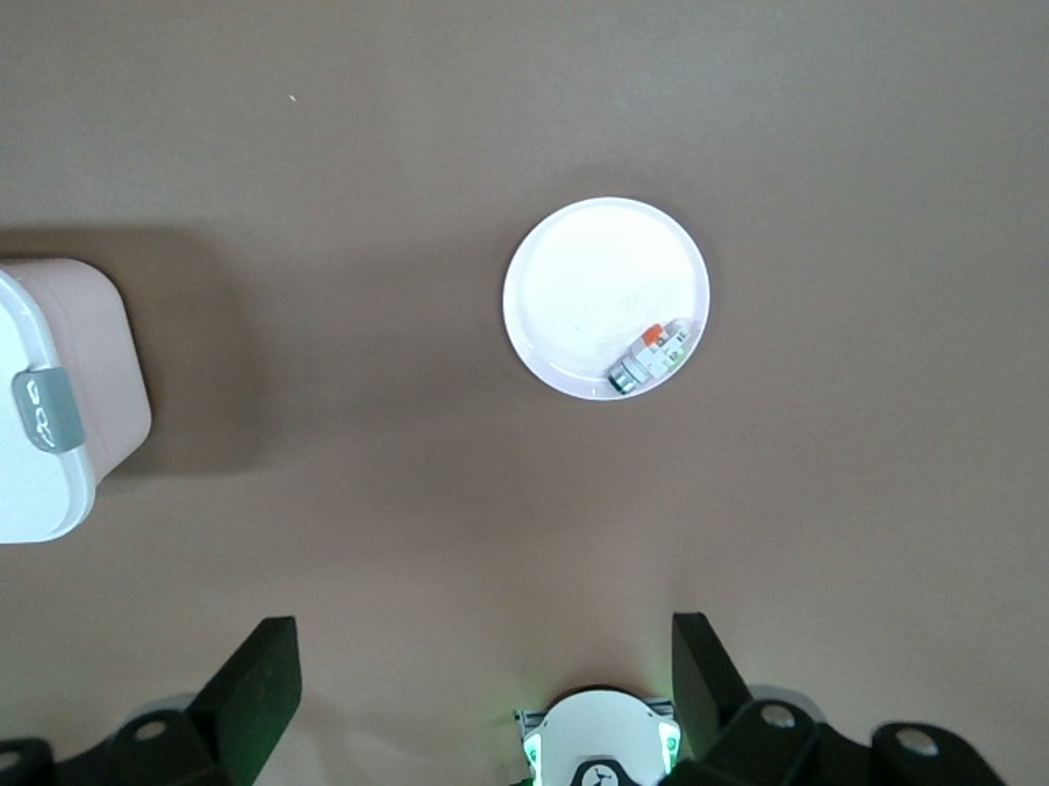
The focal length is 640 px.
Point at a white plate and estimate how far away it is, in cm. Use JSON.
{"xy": [610, 269], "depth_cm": 57.4}
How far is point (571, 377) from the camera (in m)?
0.61
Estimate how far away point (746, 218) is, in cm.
55.6
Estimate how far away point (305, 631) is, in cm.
73.4
